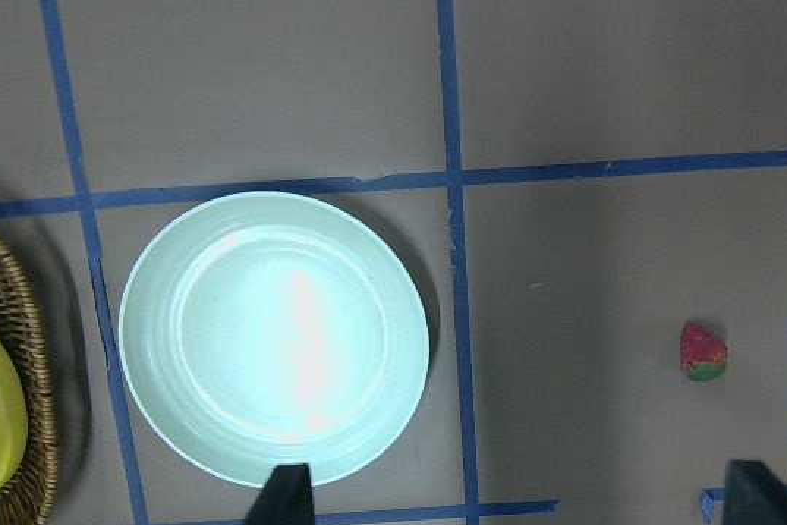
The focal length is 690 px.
from the fingertips, is the plate at (274, 339) under 5 inches away
(Y/N)
N
